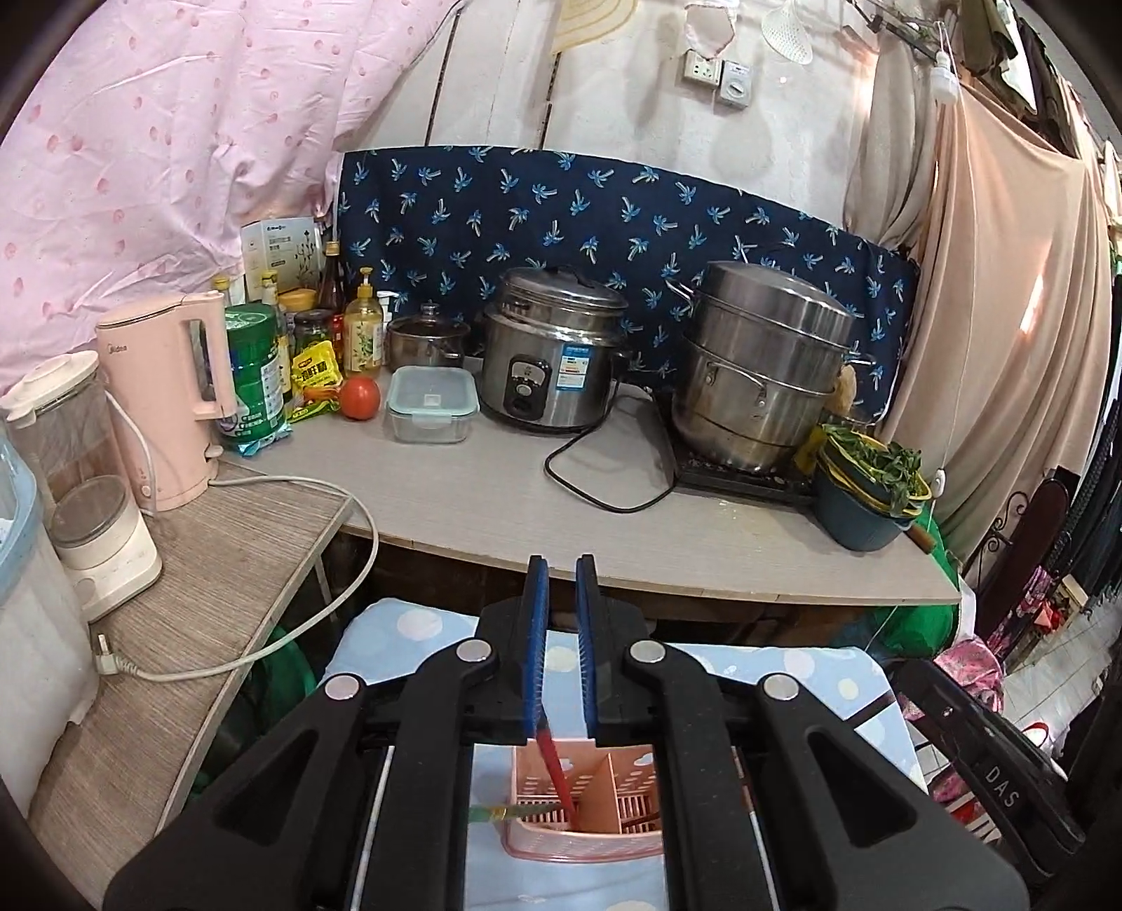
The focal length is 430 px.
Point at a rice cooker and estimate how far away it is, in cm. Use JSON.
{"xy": [555, 365], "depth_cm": 68.0}
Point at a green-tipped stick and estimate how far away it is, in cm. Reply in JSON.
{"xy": [509, 812], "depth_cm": 15.5}
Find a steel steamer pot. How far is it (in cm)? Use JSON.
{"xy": [764, 379], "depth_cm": 58.1}
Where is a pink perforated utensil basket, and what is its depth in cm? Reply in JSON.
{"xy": [616, 812], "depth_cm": 19.2}
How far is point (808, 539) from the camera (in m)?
0.623
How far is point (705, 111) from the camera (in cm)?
75.2
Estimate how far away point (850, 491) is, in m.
0.583
